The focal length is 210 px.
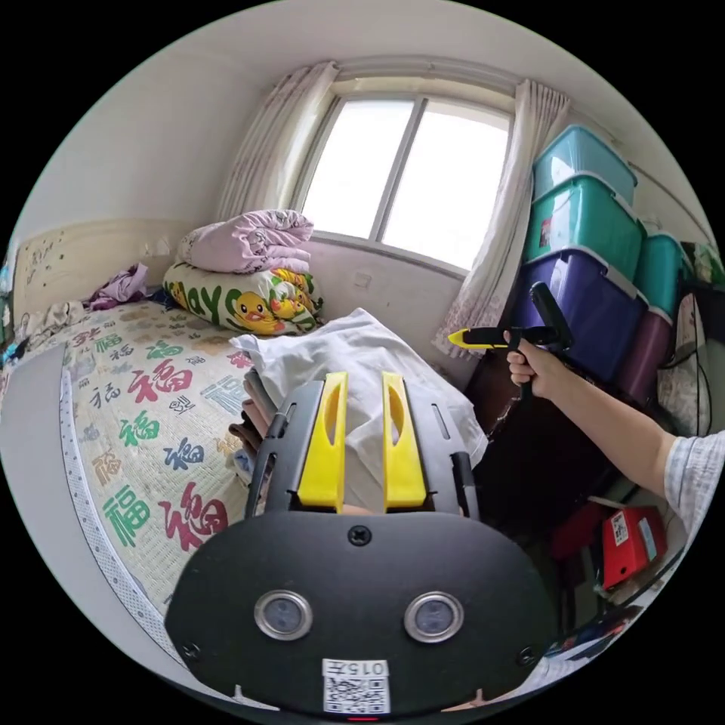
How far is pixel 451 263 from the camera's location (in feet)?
3.664

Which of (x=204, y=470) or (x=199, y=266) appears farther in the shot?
(x=199, y=266)

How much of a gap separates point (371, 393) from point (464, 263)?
1.226 m

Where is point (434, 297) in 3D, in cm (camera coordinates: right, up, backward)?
(35.4, 37.3, -102.7)

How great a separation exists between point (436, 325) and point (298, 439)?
1.093m

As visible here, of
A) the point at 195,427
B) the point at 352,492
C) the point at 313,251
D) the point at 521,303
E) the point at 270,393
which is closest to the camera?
the point at 352,492

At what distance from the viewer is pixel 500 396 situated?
657 mm

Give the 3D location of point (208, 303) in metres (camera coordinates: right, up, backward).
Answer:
(-0.702, 0.291, -0.764)

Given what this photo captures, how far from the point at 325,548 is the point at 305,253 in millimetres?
1159

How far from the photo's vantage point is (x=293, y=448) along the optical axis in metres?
0.075

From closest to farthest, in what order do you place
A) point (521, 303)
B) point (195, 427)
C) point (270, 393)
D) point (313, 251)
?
point (270, 393) → point (195, 427) → point (521, 303) → point (313, 251)

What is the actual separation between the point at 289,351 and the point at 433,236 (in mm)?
1242

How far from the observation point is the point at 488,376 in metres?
0.823

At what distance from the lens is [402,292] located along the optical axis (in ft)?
3.551

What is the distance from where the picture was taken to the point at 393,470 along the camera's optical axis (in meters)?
0.069

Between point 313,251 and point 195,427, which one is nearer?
point 195,427

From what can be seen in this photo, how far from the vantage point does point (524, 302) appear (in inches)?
27.65

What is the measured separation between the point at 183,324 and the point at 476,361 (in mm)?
1481

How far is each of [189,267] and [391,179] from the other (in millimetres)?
1322

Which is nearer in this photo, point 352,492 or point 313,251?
point 352,492

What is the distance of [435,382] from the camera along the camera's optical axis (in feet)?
1.207

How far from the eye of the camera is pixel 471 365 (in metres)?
1.044

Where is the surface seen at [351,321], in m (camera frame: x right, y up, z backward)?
(-0.032, 0.105, -0.455)
